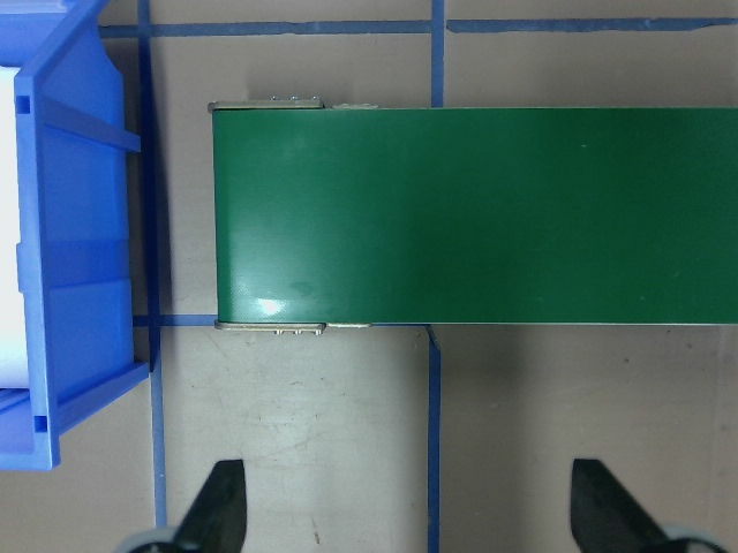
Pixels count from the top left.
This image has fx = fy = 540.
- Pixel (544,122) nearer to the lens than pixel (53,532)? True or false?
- True
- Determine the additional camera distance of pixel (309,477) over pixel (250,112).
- Approximately 95 mm
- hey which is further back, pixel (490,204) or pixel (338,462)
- Pixel (338,462)
